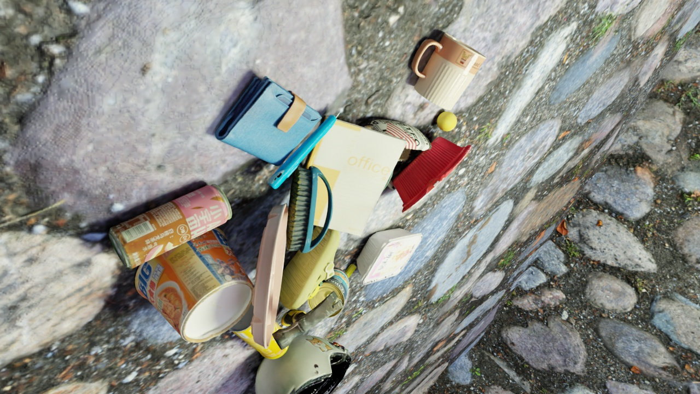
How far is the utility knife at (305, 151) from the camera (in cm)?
75.3
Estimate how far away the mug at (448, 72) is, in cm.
86.3
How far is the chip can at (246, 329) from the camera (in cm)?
99.9
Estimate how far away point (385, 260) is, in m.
1.191
